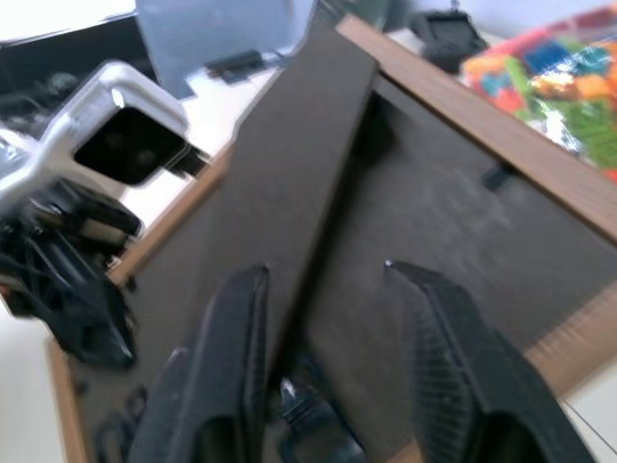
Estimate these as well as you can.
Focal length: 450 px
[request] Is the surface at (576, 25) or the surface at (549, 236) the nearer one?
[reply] the surface at (549, 236)
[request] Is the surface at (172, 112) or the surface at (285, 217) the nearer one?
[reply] the surface at (285, 217)
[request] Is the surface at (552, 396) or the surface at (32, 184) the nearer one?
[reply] the surface at (552, 396)
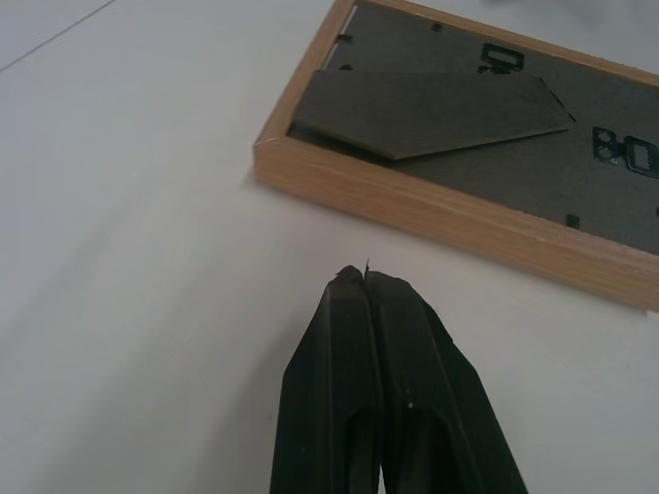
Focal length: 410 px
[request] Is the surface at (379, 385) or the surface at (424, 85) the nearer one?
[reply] the surface at (379, 385)
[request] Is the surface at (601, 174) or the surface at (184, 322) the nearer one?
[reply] the surface at (184, 322)
